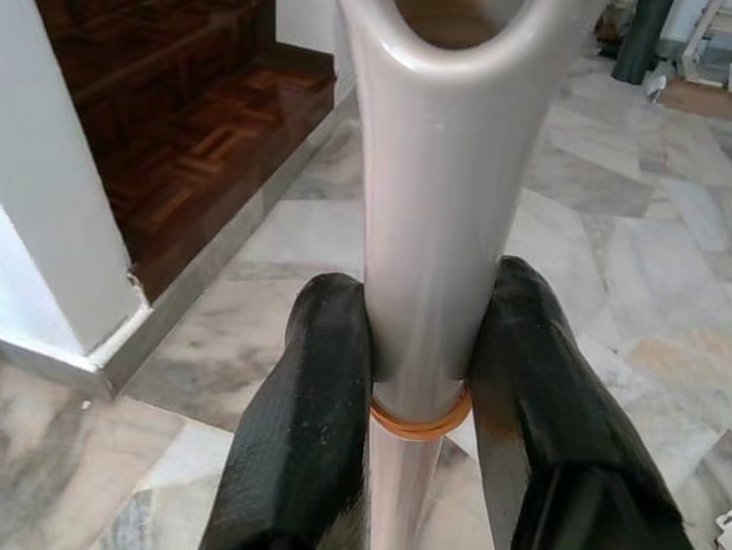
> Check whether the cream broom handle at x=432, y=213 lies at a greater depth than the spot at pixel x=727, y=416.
no
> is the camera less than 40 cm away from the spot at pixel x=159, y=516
no
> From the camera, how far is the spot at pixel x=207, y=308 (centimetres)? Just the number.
105.9
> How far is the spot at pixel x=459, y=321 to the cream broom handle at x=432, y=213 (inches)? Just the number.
0.9
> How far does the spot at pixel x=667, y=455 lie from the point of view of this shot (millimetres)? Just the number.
874
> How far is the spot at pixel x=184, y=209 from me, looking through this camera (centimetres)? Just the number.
100.8
